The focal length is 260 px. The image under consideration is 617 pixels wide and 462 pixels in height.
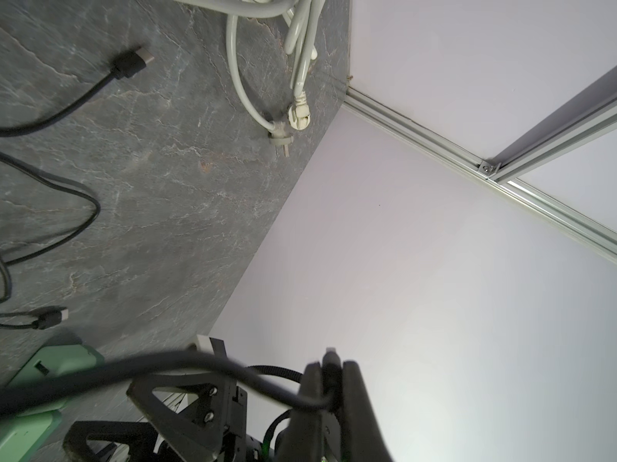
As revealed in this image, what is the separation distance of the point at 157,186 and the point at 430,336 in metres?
0.609

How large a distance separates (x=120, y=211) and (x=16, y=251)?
0.199 feet

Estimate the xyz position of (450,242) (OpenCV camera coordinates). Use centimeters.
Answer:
(34.1, 2.6, 59.8)

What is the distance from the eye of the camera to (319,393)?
3.04 inches

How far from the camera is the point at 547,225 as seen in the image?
0.571m

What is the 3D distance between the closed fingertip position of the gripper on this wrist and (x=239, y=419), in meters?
0.160

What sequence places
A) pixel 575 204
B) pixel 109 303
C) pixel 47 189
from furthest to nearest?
pixel 575 204 → pixel 109 303 → pixel 47 189

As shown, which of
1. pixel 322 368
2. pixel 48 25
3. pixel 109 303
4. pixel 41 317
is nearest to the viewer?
pixel 322 368

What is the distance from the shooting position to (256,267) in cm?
65.5

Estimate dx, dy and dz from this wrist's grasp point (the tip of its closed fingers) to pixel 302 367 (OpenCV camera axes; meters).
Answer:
(-0.017, 0.256, 0.528)

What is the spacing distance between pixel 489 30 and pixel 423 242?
393 mm

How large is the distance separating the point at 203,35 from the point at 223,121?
7.5cm

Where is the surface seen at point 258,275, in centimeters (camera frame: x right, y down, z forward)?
(-12.2, 10.2, 65.4)

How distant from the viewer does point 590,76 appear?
0.314m

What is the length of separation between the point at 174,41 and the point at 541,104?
0.506 metres

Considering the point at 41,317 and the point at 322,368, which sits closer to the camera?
the point at 322,368

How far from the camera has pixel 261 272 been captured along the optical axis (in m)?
0.653

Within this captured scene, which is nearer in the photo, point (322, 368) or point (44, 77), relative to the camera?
point (322, 368)

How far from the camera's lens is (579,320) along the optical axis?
0.549 metres

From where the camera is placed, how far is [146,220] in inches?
9.42

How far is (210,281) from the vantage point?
0.431 metres

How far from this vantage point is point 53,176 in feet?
0.520

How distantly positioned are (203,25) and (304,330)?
0.575m

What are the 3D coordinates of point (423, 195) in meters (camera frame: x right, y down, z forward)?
(0.282, -0.081, 0.615)

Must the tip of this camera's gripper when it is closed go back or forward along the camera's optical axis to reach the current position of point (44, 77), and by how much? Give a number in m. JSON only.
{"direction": "forward", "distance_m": 0.037}

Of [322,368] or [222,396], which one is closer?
[322,368]

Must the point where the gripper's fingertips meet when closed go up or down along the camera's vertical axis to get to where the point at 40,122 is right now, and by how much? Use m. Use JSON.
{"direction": "up", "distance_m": 0.101}
